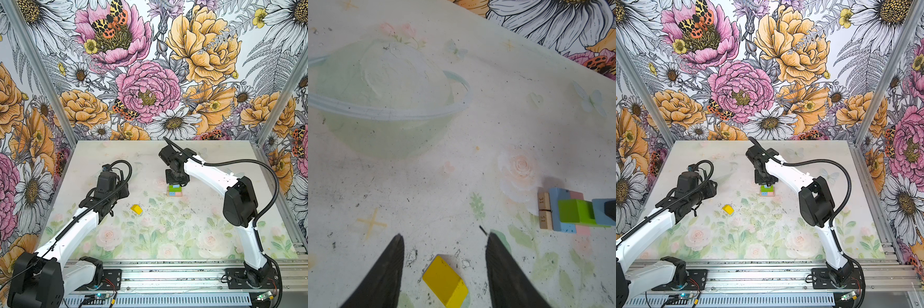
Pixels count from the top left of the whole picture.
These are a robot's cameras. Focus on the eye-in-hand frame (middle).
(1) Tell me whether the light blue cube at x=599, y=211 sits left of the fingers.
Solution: no
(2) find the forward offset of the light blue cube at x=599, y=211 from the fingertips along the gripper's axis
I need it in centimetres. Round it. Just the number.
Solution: 10
